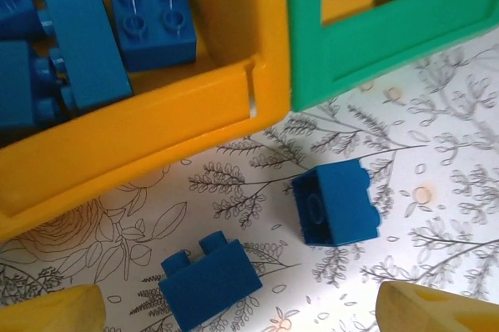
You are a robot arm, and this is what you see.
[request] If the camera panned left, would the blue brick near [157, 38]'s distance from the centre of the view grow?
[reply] No.
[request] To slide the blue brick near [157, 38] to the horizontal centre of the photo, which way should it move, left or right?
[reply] Right.
